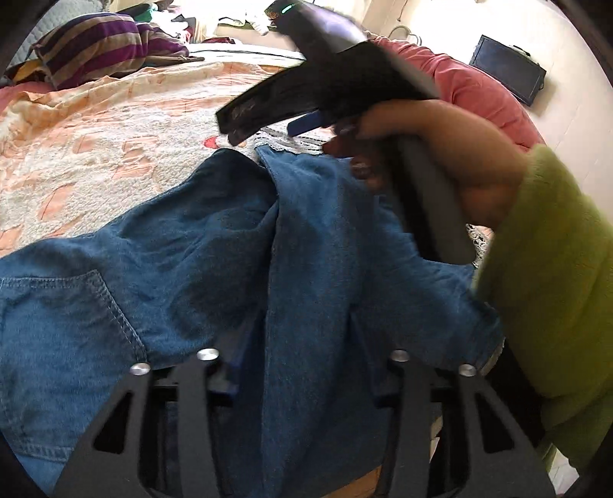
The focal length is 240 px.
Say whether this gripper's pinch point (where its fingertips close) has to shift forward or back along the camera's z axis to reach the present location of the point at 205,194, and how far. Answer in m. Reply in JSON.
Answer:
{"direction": "forward", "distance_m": 0.021}

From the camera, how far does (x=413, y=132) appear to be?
0.331ft

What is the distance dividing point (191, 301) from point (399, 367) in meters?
0.096

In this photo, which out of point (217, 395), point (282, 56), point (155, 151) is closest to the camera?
point (217, 395)

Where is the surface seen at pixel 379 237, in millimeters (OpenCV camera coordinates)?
(57, -11, 173)

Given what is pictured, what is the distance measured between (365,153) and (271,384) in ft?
0.436

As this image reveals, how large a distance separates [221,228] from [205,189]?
47 millimetres

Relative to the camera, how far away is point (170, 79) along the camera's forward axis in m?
0.332

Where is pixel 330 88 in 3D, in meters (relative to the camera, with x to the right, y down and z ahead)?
(0.013, -0.080, 0.094)

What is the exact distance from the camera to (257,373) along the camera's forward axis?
0.313 feet

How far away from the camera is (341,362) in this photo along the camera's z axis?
0.107 meters

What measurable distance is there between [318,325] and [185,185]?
5.03 inches

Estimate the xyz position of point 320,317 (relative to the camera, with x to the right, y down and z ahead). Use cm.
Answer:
(0.8, 3.2, 11.2)

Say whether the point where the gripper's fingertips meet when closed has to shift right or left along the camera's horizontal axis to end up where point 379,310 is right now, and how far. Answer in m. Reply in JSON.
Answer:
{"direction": "right", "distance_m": 0.046}

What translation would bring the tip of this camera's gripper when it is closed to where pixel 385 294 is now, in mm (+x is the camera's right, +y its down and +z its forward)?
(53, -8, 13)

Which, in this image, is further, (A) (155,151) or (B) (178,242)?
(A) (155,151)

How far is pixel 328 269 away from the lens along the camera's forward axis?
127 millimetres

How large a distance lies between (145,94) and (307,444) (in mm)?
547

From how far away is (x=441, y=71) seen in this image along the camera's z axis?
447 millimetres

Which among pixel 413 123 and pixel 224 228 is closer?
pixel 413 123

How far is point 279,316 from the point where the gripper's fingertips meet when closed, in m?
0.026

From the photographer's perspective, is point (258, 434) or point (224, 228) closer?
point (258, 434)

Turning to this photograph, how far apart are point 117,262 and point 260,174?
117 mm

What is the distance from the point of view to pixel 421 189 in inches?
4.34

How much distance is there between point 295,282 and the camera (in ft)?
0.393

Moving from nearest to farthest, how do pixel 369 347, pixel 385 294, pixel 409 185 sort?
1. pixel 369 347
2. pixel 409 185
3. pixel 385 294

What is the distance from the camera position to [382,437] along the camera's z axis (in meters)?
0.088
